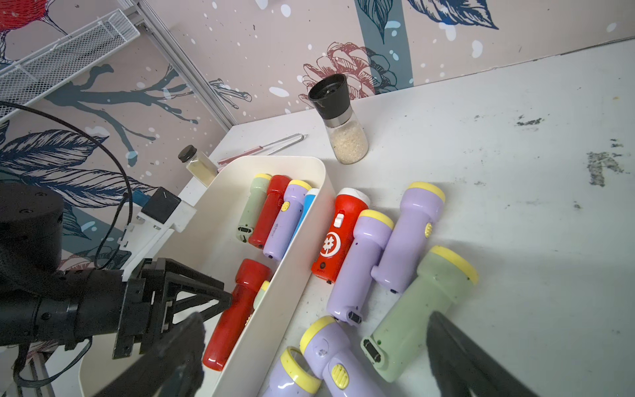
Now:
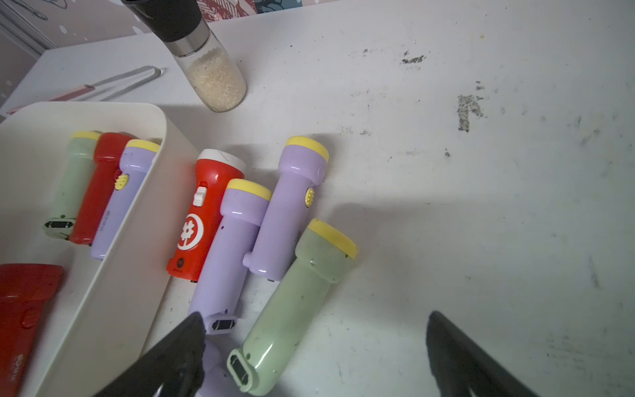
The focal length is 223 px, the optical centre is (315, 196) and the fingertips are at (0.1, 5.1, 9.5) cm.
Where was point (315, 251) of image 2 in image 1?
[439, 269]
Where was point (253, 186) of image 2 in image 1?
[381, 216]
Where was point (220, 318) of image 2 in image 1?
[353, 311]
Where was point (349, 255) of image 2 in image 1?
[471, 279]
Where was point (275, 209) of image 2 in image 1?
[398, 236]
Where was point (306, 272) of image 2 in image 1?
[430, 286]
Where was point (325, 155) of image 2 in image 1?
[442, 198]
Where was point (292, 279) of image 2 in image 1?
[416, 290]
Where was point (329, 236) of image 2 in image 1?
[453, 259]
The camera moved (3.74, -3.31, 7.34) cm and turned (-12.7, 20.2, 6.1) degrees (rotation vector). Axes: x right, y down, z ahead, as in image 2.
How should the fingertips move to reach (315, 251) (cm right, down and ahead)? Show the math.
Match in image 1: (439, 269)
Lens distortion: small
Without the rotation = (439, 269) rotated by (12.7, -20.2, -6.1) degrees = (350, 204)
Disparity in y = 204 - 251 = -47 px
Pixels from centre = 204 - 196 = 8 px
Depth = (focal length × move down - pixels from centre × move ahead) / disparity = (223 × (-3.31) - 8 × 7.34) / (-47) = (-738.13 - 58.72) / (-47) = -796.85 / (-47) = 17.0 cm
Right of the camera ≈ 0.0 cm
Down from the camera ≈ 3.9 cm
From the fingertips = (right, down, depth) - fingertips = (0.0, 3.9, 17.0) - (0.1, 5.1, 9.5) = (-0.1, -1.2, 7.5) cm
Between the fingers? no
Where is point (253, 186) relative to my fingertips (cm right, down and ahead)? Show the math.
Match in image 1: (381, 216)
Lens distortion: small
Without the rotation = (381, 216) rotated by (12.7, -20.2, -6.1) degrees = (300, 163)
Disparity in x = 300 - 253 = 47 px
Pixels from centre = 300 - 315 = -15 px
Depth = (focal length × move right - pixels from centre × move ahead) / disparity = (223 × 3.74 - (-15) × 7.34) / 47 = (834.02 - (-110.1)) / 47 = 944.12 / 47 = 20.1 cm
Right of the camera = (x - centre x) × depth / focal length = (253 - 315) × 20.1 / 223 = -5.6 cm
Down from the camera = (y - centre y) × depth / focal length = (186 - 196) × 20.1 / 223 = -0.9 cm
From the fingertips = (right, down, depth) - fingertips = (-5.6, -0.9, 20.1) - (0.1, 5.1, 9.5) = (-5.7, -6.0, 10.6) cm
Between the fingers? no
